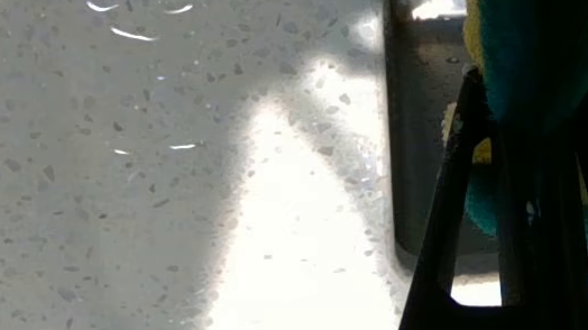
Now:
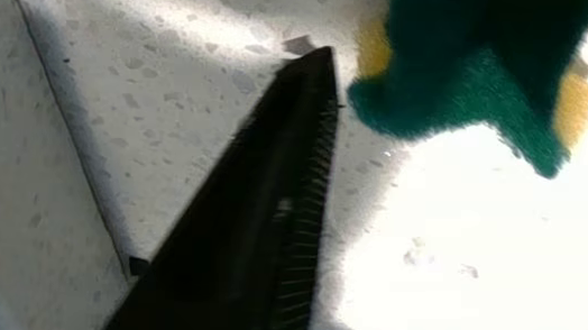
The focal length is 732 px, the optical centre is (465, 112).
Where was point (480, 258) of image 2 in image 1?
out of view
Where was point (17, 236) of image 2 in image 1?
out of view
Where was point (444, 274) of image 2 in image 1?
out of view
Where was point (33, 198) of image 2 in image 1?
out of view
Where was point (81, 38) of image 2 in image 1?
out of view
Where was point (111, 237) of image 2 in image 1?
out of view
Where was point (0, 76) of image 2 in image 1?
out of view
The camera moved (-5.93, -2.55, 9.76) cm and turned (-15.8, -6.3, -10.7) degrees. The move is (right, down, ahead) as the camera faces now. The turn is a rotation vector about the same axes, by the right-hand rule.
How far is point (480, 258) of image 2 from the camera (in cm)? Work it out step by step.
Same point in image 1: out of view, so can't triangulate
Depth ~ 20.6 cm
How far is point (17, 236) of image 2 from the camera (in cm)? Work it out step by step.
Same point in image 1: out of view, so can't triangulate
Depth ~ 15.9 cm
